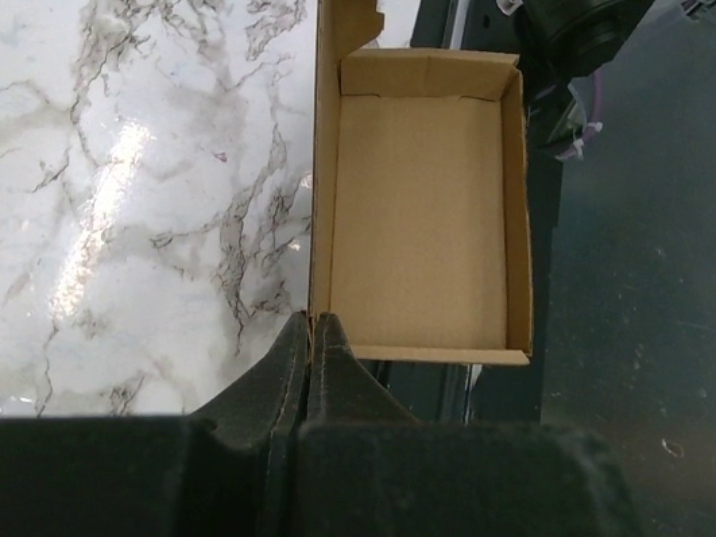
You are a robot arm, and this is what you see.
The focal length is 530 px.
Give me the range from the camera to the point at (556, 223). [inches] roughly 17.5 inches
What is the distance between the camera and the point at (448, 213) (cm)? roughly 23.9 centimetres
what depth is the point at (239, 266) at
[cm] roughly 32.3 centimetres
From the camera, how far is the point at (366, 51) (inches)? roughly 9.1 inches
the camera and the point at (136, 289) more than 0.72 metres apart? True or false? false
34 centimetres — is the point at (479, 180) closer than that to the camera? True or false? true
